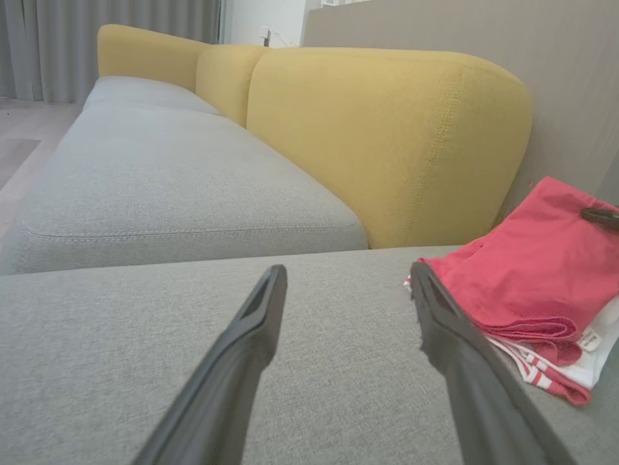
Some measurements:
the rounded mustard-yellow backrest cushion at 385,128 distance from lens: 25 inches.
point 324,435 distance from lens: 7 inches.
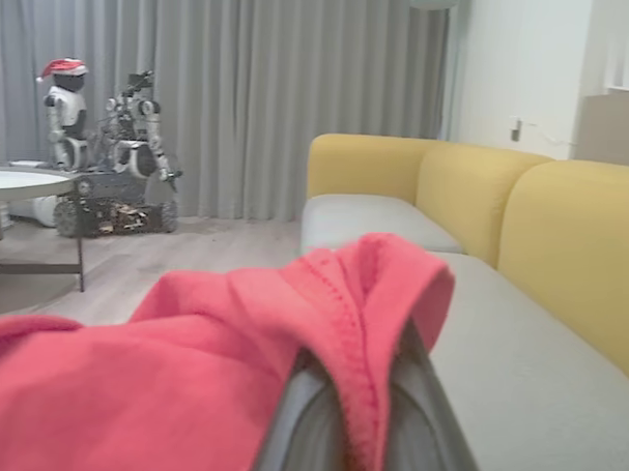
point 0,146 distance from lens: 139 inches.
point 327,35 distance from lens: 137 inches.
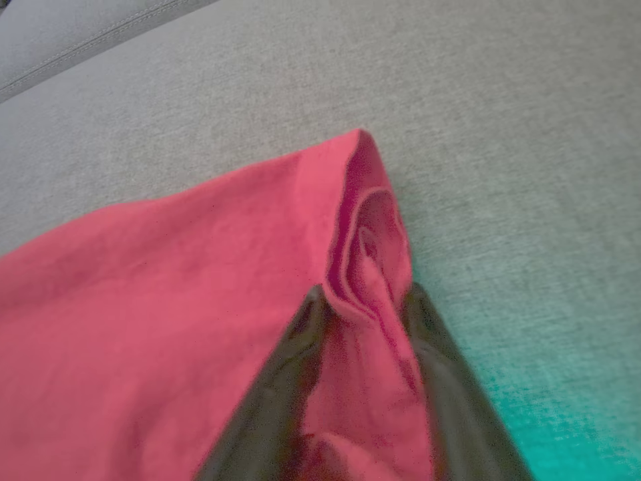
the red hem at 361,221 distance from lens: 4 inches.
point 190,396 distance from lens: 4 inches.
